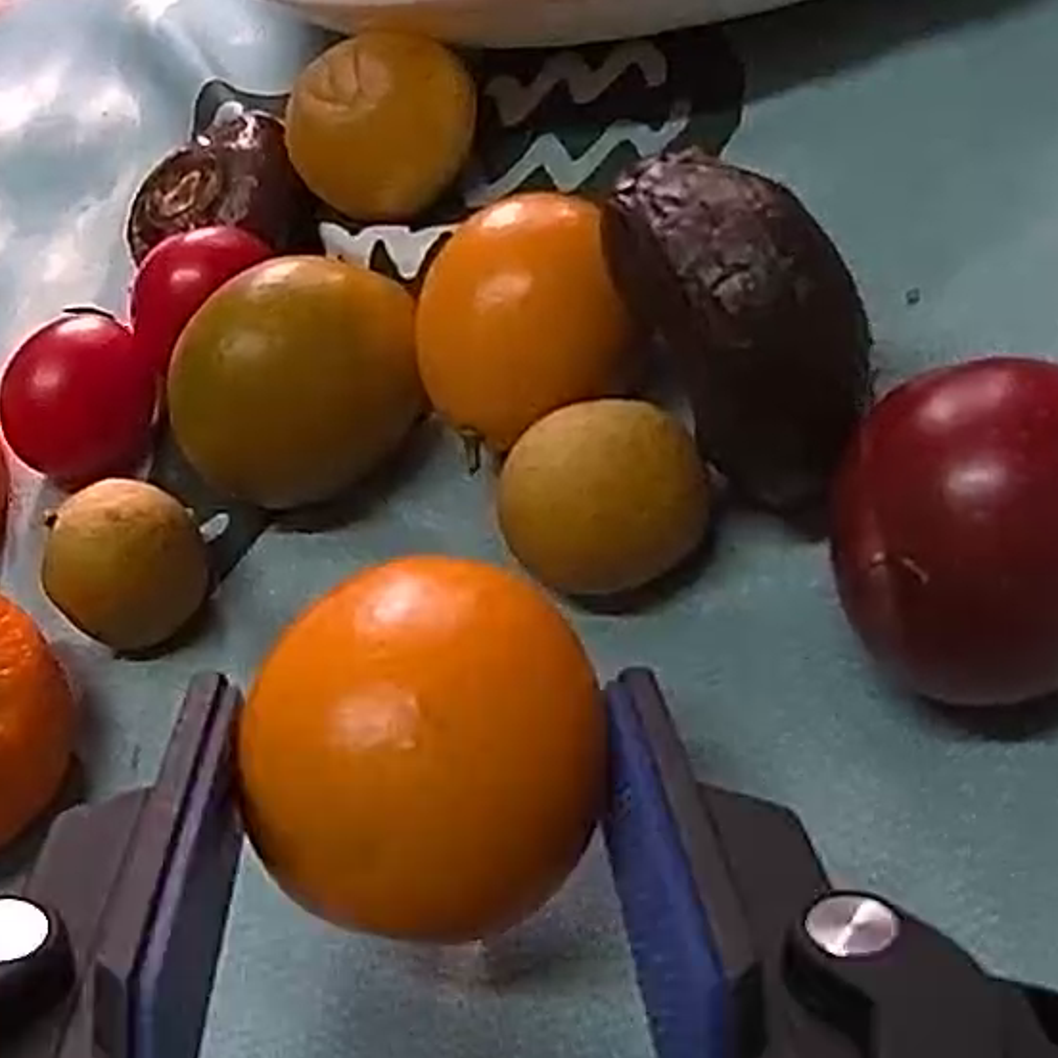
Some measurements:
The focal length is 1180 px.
Prompt: I need the width of the smooth orange fruit at x=420, y=744.
Response: 3.5 centimetres

Prompt: how far away is the smooth orange fruit at x=420, y=744 from the camera in this shot
Response: 10.2 centimetres

